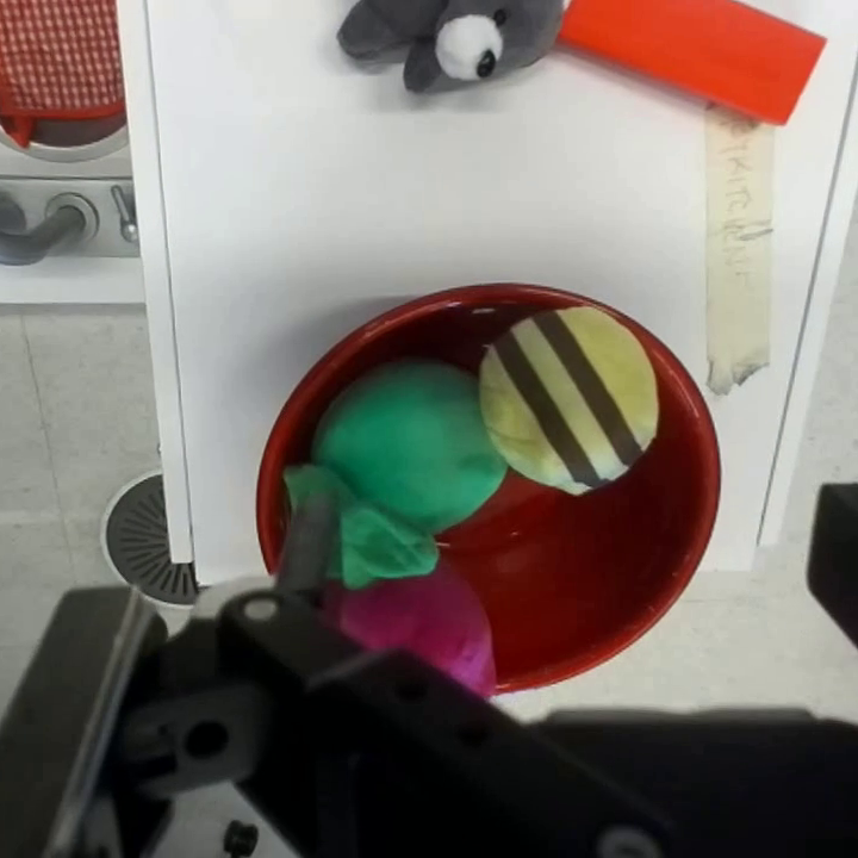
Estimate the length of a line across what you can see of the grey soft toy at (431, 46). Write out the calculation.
Real size ≈ 6.5 cm
Opposite edges: (341, 46), (552, 46)
Apparent size = 552 - 341 = 211 px
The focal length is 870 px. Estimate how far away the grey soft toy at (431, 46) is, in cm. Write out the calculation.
Depth = focal length · real size / apparent size = 870 · 6.5 / 211 = 26.8 cm
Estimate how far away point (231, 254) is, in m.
0.31
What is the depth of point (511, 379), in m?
0.25
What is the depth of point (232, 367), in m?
0.32
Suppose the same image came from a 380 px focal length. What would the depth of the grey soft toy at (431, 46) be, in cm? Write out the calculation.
Depth = focal length · real size / apparent size = 380 · 6.5 / 211 = 11.7 cm
